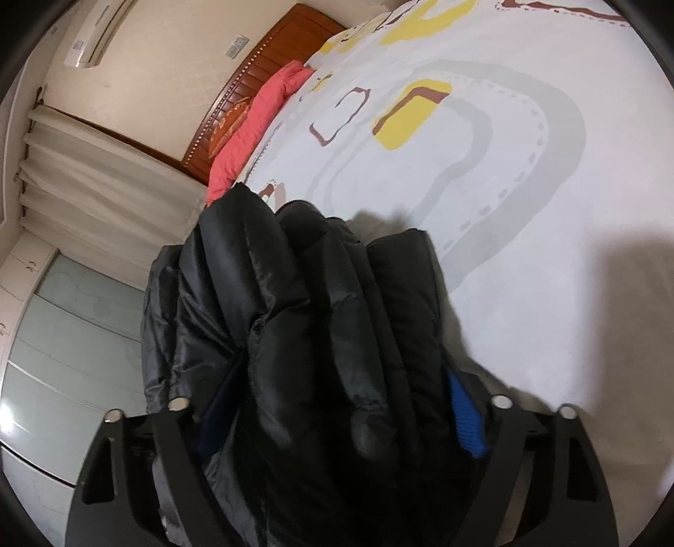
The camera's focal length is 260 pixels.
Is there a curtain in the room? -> Yes, a pale curtain hangs along the wall.
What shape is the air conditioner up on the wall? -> A long, rounded rectangular box
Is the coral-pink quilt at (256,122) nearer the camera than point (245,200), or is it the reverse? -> Point (245,200)
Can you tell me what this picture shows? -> A gripper is at a puffy black quilted item on a bed with a patterned white sheet, in a room with curtains and a tiled floor.
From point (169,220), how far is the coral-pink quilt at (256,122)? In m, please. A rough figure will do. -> ~1.12 m
